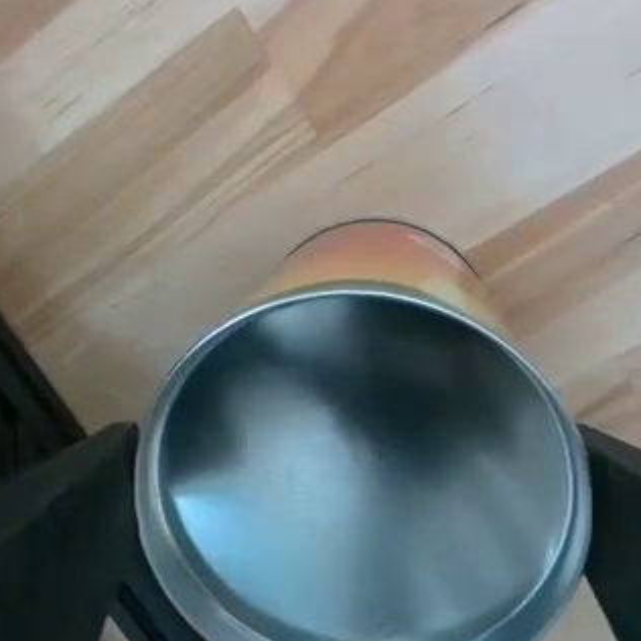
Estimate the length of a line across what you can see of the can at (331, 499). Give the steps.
Physical size ~ 6.6 cm
Opposite edges: (173, 603), (531, 370)
Size in the image = sqrt((531 - 173)**2 + (603 - 370)**2) = 427 px
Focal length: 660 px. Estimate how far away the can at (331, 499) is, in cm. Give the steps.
Distance = focal length * physical size / size in the image = 660 * 6.6 / 427 = 10.2 cm
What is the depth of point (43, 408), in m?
0.202
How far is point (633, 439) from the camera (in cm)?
19.0
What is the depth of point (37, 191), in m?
0.196
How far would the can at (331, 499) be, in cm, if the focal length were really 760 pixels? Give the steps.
Distance = focal length * physical size / size in the image = 760 * 6.6 / 427 = 11.7 cm
